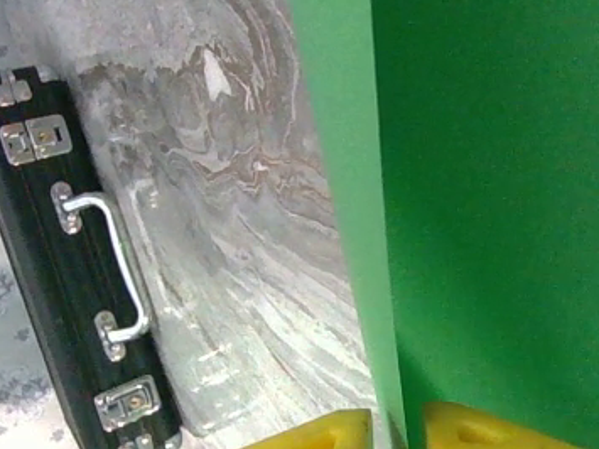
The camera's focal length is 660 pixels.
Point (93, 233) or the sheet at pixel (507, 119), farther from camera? Point (93, 233), it's more distant.
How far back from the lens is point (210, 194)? Roughly 279 millimetres from the viewpoint.
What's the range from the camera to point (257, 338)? About 284 millimetres from the camera.
